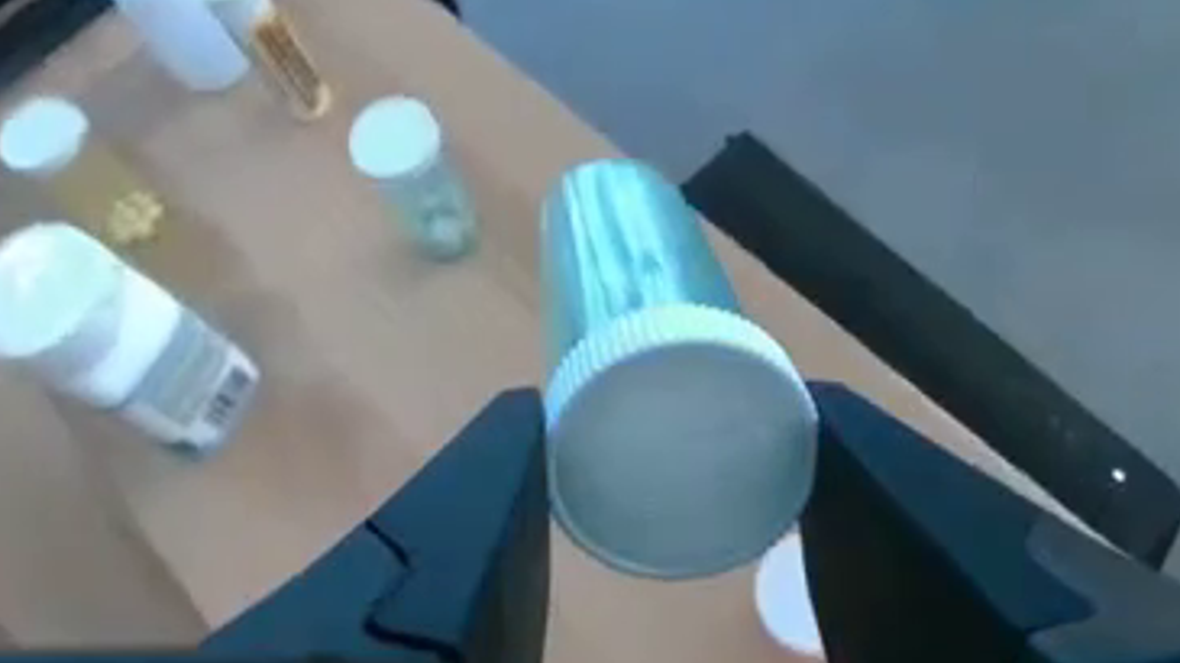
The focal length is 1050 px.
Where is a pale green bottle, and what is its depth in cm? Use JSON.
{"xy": [638, 344], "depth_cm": 9.4}
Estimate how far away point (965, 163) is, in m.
1.429
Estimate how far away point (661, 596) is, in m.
0.296
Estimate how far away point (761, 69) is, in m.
1.557
